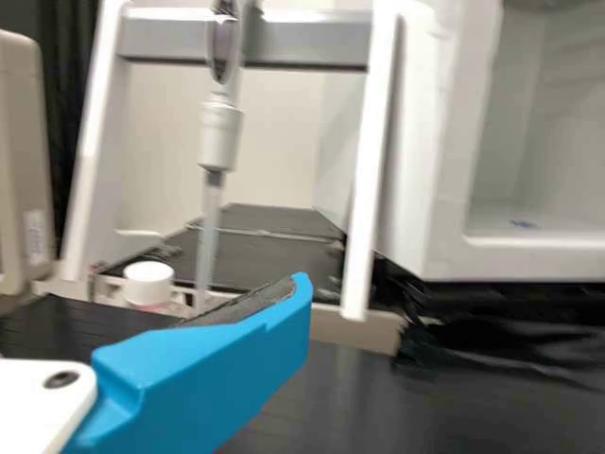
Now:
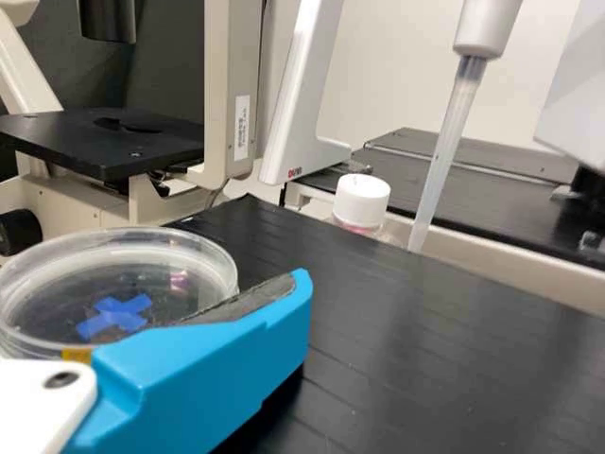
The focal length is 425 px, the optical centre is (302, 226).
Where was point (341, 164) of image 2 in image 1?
[155, 249]
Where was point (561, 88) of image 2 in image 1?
[319, 170]
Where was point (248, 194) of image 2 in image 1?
[48, 294]
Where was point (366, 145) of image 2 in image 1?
[188, 226]
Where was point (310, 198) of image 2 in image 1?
[117, 285]
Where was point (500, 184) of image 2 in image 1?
[290, 247]
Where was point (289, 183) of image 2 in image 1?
[96, 275]
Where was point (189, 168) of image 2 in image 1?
out of view
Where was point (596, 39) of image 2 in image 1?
[329, 135]
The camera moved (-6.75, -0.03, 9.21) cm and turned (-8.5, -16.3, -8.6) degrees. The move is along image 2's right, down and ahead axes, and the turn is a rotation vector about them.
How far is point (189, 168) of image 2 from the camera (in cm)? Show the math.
In image 1: out of view, so can't triangulate
Depth by eye ≈ 35.8 cm
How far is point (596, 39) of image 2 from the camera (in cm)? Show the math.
In image 1: (329, 135)
Lens distortion: small
With the camera's turn undone = (329, 135) rotated by (8.5, 16.3, 8.6) degrees = (481, 73)
Disparity in x = 481 − 596 = -115 px
Pixels from centre = 481 − 302 = 179 px
Depth = (focal length × move right − pixels from centre × move ahead) / disparity = (425 × (-6.75) − 179 × 9.21) / (-115) = (-2868.75 − 1648.59) / (-115) = -4517.34 / (-115) = 39.3 cm
